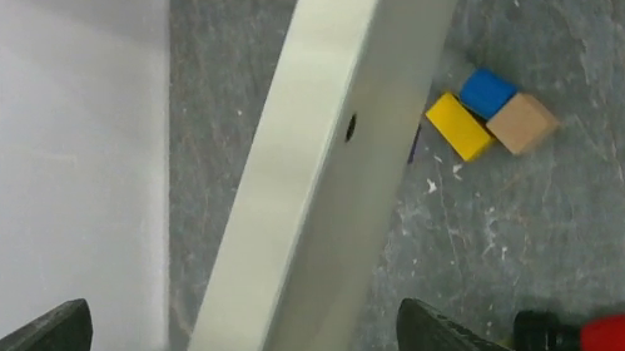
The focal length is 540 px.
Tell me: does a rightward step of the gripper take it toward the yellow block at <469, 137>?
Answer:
Yes.
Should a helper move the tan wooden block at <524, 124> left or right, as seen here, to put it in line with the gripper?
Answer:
Left.
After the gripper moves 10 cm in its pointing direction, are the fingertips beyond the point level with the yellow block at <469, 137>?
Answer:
No.
